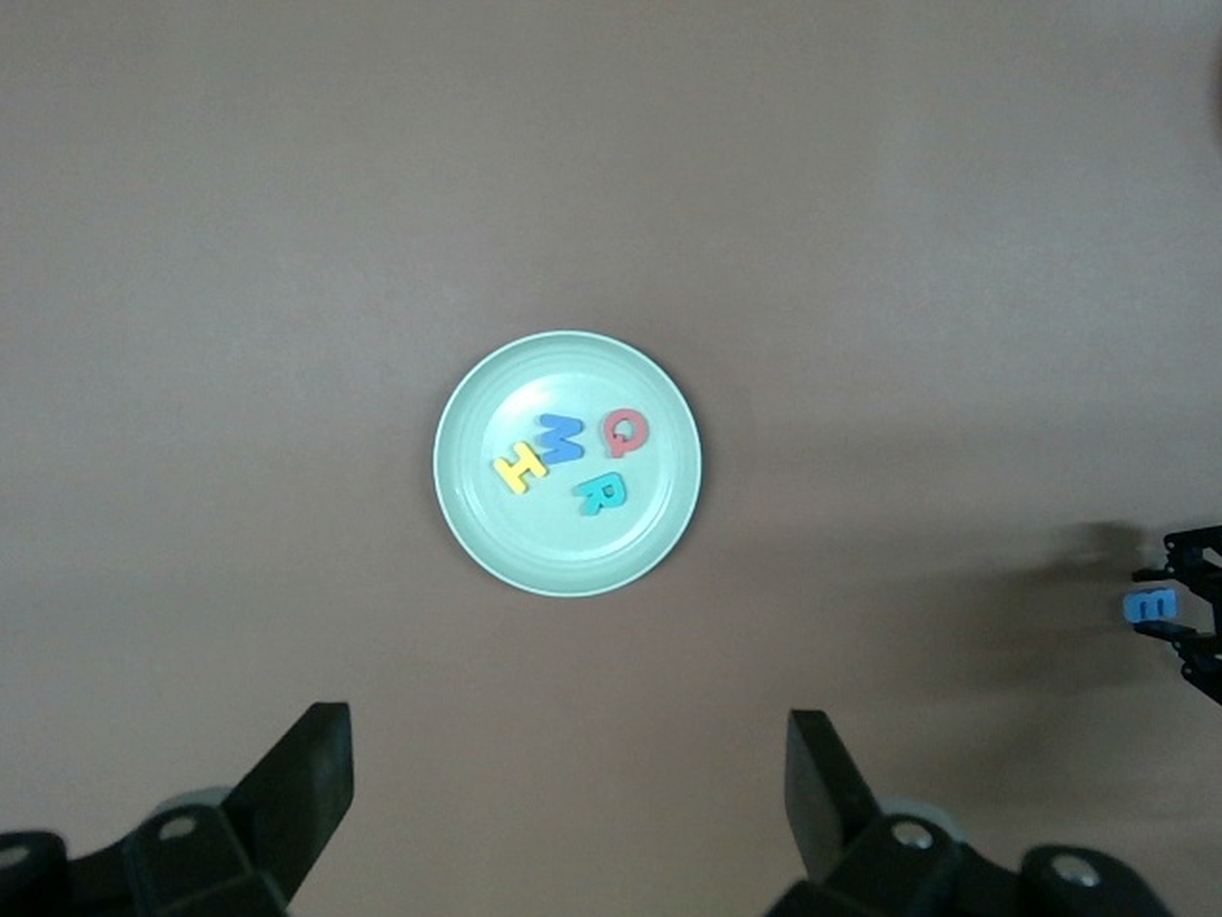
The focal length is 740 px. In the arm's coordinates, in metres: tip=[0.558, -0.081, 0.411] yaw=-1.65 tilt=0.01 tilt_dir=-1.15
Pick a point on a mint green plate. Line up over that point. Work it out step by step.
Mint green plate: pixel (592, 524)
Going straight down, the gripper lands at: (602, 502)
Error right in the image ≈ -0.008 m
Error up in the image ≈ -0.017 m
Image right, in the arm's axes = (cos(yaw), sin(yaw)) = (cos(-1.65), sin(-1.65)) = (-0.079, -0.997)
Image up, in the arm's axes = (-sin(yaw), cos(yaw)) = (0.997, -0.079)
Move = error right · image right + error up · image up = -0.008 · (-0.079, -0.997) + (-0.017) · (0.997, -0.079) = (-0.016, 0.009) m
New position = tip + move = (0.558, -0.081) + (-0.016, 0.009) = (0.542, -0.072) m
Length of the move = √((-0.016)² + 0.009²) = 0.018 m
Lined up already (within 0.02 m)? 0.018 < 0.02, so yes
